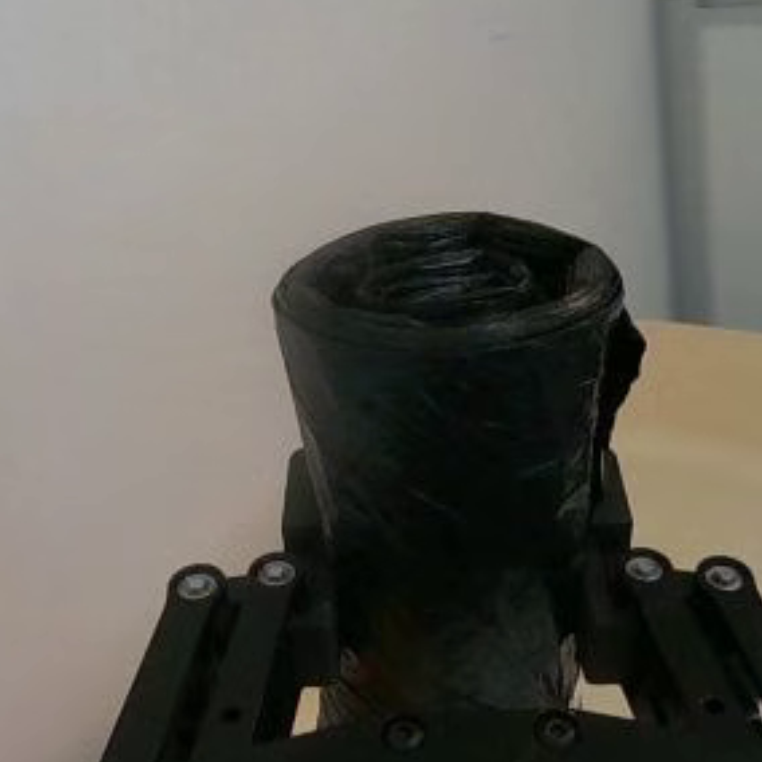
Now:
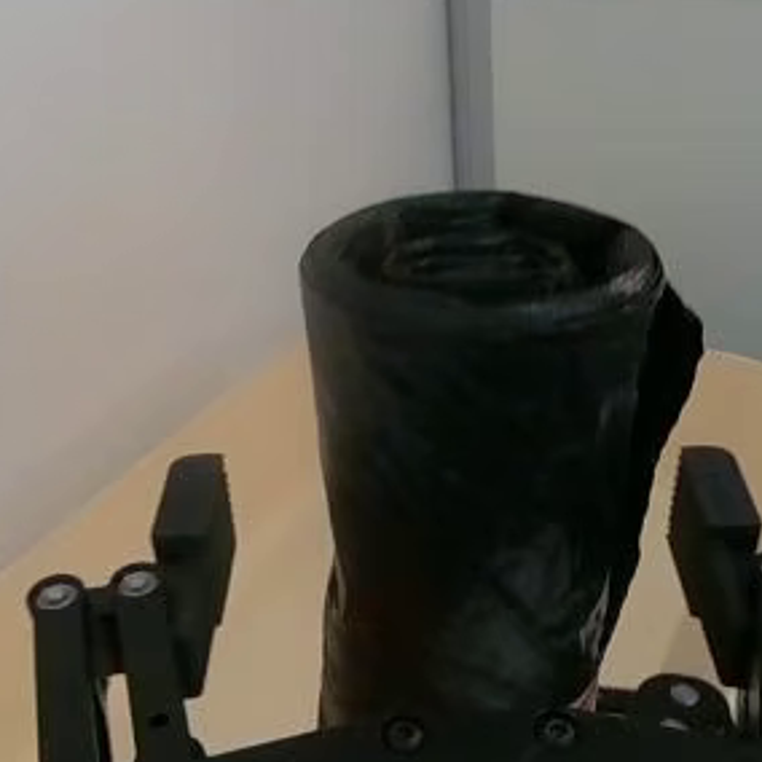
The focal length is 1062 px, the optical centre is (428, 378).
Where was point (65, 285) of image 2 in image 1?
hidden
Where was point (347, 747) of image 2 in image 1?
on the gripper
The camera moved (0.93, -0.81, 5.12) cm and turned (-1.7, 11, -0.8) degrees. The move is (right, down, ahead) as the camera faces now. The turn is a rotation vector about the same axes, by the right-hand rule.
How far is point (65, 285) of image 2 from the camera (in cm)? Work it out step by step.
Same point in image 1: hidden, so can't triangulate
Estimated depth: about 48.2 cm
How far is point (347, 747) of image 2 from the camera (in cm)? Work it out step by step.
Same point in image 1: it moves with the camera, so can't triangulate
Estimated depth: about 10.9 cm
